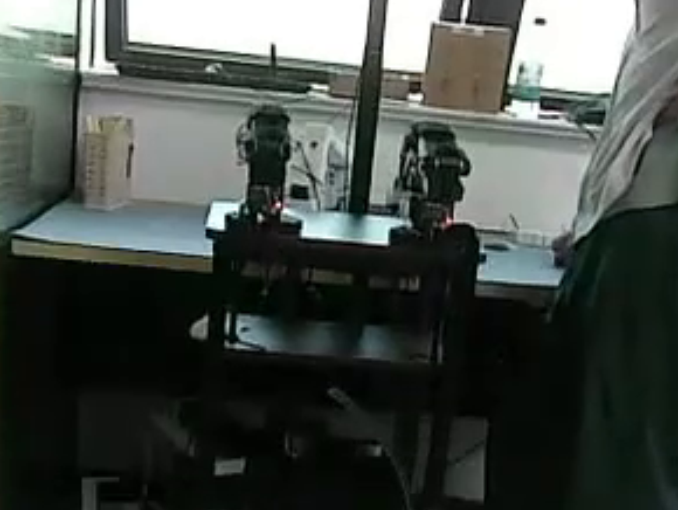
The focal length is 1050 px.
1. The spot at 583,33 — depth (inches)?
95.6 inches.
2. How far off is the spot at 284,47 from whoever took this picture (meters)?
2.481 meters.
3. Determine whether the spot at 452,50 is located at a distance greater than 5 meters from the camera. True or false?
False.
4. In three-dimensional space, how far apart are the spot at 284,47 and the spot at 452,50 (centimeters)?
40.0 centimeters.
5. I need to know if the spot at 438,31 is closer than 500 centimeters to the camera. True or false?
True.
